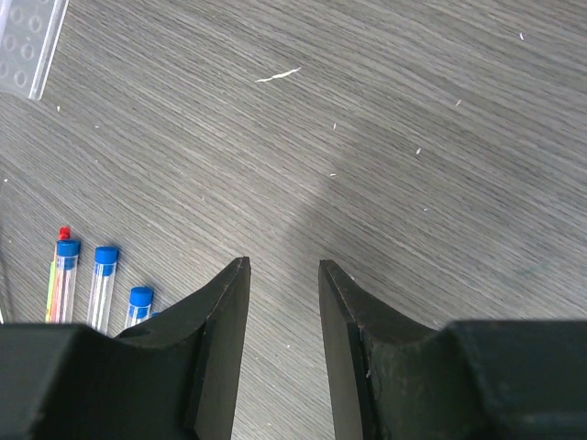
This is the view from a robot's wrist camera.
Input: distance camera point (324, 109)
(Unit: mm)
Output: 185
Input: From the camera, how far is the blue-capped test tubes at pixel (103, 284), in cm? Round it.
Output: 23
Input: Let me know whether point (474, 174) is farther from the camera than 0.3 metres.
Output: No
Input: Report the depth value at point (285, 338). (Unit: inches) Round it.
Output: 8
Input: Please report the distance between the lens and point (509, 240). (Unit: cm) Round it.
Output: 16
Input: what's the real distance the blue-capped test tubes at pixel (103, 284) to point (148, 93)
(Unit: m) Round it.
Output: 0.12
